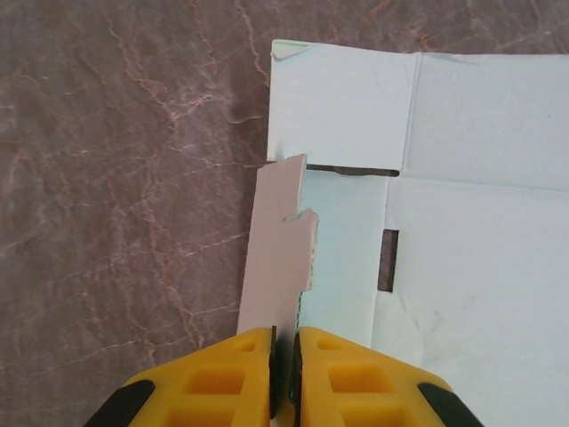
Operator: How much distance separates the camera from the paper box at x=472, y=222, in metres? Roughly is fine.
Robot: 0.11 m
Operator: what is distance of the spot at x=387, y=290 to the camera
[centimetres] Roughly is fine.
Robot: 11 cm
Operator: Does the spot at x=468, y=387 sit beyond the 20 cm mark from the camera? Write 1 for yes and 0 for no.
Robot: 0
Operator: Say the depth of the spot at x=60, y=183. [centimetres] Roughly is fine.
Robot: 14 cm
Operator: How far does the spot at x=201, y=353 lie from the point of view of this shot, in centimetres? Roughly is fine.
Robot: 7 cm
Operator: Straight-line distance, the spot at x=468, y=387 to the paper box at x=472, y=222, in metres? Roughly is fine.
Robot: 0.05 m
